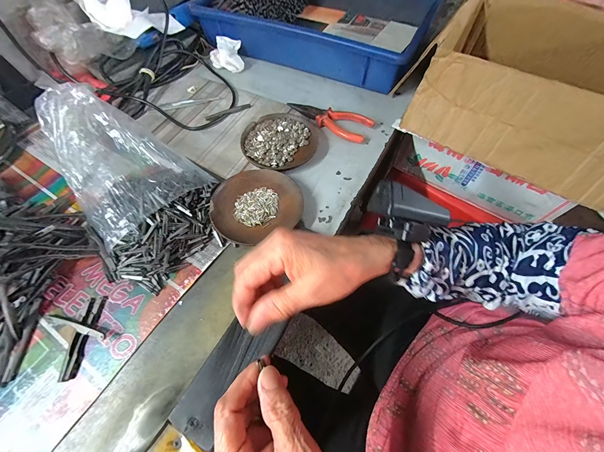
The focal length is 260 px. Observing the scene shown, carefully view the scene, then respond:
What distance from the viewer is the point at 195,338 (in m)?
0.268

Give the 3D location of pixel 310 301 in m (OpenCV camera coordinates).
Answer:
(0.007, 0.058, 0.200)

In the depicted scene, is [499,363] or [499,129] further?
[499,129]

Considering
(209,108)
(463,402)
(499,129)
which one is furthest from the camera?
(209,108)

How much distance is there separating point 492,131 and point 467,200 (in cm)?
18.3

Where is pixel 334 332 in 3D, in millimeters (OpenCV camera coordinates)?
(60, 198, 485)

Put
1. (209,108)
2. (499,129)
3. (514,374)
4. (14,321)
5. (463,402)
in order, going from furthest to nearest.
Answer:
(209,108), (499,129), (14,321), (463,402), (514,374)

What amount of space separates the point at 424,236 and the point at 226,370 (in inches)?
8.71

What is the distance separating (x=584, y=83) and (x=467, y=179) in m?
0.283

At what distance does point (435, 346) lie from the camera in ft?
1.083

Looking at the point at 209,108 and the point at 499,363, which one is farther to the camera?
the point at 209,108

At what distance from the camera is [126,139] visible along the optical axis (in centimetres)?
33.3

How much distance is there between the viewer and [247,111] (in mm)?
446

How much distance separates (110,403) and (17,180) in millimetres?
356

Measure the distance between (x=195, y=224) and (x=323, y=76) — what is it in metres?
0.373

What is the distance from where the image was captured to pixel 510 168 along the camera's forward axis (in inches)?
13.80

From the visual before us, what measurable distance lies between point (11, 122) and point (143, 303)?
413 mm

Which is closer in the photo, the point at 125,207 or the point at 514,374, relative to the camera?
the point at 514,374

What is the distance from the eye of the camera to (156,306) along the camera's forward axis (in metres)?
0.284

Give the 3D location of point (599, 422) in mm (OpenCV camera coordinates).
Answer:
(176, 116, 153)

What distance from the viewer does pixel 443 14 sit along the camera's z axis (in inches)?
24.86

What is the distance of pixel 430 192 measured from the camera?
53.8 cm

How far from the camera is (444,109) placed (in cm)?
37.1
